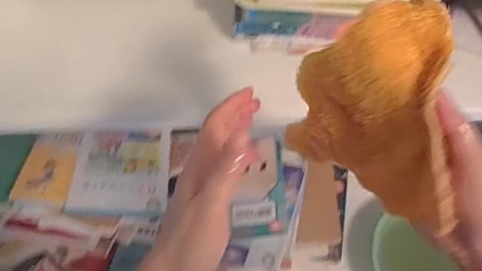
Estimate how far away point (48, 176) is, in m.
0.839
